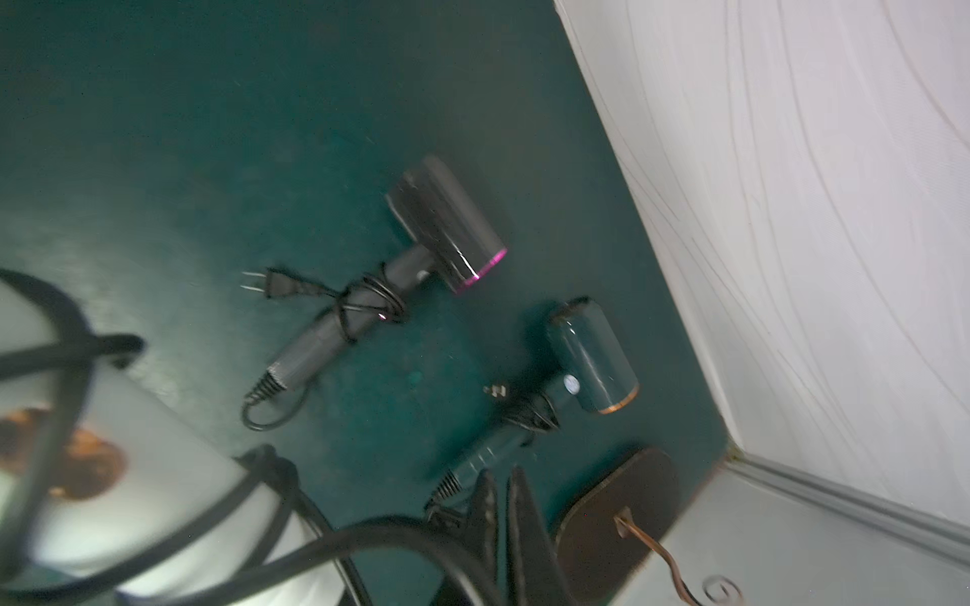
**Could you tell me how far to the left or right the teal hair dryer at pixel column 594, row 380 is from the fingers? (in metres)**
Best guess: 0.110m right.

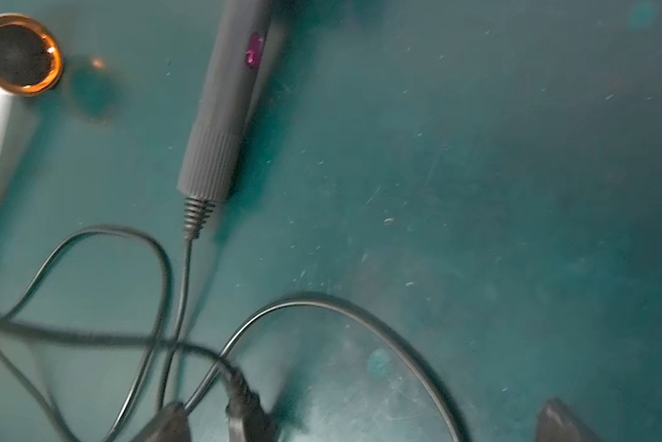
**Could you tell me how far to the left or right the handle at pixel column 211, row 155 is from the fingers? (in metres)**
Best guess: 0.104m left.

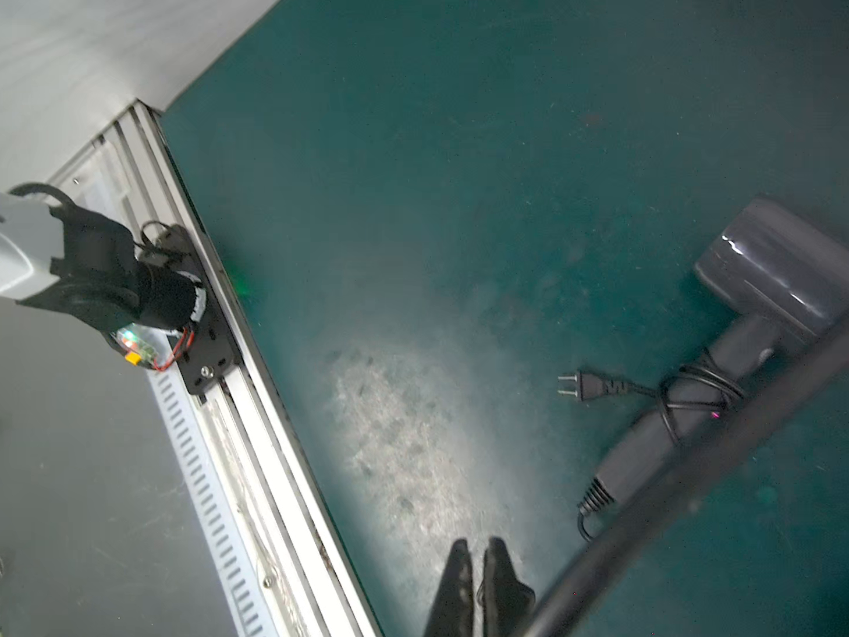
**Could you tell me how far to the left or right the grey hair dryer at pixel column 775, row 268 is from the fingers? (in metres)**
Best guess: 0.210m right.

